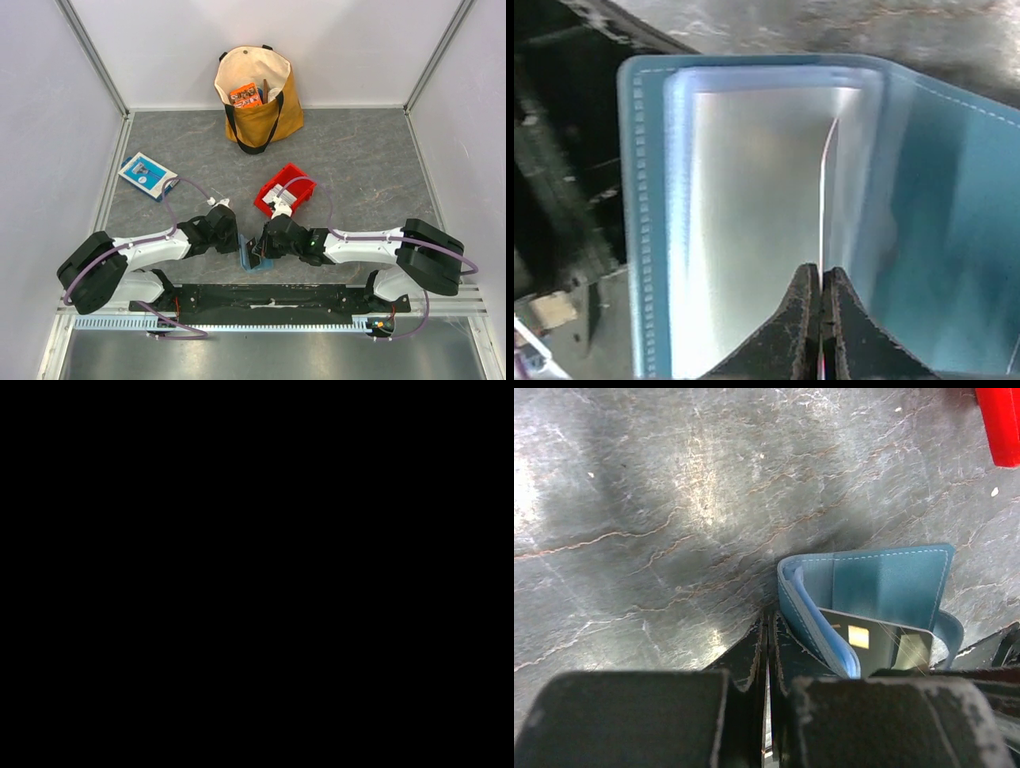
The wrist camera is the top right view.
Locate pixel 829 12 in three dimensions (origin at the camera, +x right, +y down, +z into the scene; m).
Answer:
(0.020, -0.057, 0.178)

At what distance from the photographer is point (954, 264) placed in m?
0.143

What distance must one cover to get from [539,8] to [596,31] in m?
0.012

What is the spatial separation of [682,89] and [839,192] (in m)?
0.056

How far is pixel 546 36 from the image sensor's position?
0.126m

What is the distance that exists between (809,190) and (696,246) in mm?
36

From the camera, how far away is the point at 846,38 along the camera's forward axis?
177 mm

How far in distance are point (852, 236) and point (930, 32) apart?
2.53 inches

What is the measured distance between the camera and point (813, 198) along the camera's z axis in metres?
0.163

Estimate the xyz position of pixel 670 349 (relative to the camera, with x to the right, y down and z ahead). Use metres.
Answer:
(-0.027, 0.046, 0.161)

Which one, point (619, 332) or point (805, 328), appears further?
point (619, 332)

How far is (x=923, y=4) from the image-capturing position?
0.156 m

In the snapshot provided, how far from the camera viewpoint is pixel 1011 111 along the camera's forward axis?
129 mm

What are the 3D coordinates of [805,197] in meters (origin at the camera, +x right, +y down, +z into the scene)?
(0.011, 0.002, 0.162)

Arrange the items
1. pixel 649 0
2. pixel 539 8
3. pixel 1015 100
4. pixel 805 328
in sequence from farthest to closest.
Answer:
pixel 649 0 > pixel 1015 100 > pixel 539 8 > pixel 805 328

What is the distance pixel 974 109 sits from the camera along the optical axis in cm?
13.7

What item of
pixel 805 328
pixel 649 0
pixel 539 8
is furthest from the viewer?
pixel 649 0

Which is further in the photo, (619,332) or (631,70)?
(619,332)

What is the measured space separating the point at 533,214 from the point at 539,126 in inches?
0.84

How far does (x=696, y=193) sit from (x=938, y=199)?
0.065 meters

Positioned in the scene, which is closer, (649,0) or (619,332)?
(649,0)

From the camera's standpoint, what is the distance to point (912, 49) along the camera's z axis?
162mm

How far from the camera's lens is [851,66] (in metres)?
0.159
